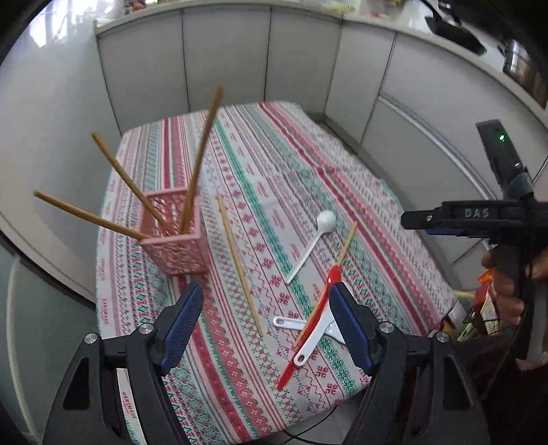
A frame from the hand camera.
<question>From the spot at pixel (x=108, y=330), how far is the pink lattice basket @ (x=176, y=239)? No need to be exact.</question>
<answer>19 cm</answer>
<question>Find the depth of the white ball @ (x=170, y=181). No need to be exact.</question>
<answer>not in view</answer>
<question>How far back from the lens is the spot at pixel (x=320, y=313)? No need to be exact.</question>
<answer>27 cm</answer>
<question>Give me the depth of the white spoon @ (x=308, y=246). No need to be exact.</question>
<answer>33 cm</answer>
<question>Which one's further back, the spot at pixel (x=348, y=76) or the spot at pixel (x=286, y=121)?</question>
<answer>the spot at pixel (x=348, y=76)</answer>
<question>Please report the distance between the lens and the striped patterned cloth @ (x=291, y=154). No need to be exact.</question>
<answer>47 cm</answer>
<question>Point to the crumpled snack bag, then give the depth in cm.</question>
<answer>not in view</answer>
